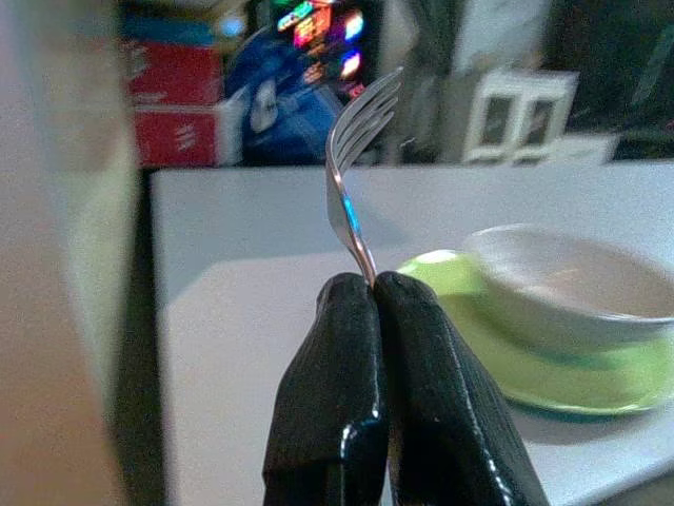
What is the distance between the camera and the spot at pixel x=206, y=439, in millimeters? 252mm
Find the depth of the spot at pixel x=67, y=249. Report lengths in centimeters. 25.8cm
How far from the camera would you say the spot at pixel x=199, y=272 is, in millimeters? 431mm
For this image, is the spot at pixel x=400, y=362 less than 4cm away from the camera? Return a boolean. false
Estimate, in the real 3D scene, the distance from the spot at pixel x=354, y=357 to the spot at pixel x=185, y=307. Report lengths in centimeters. 33.5cm
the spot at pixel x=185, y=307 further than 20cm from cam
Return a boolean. true
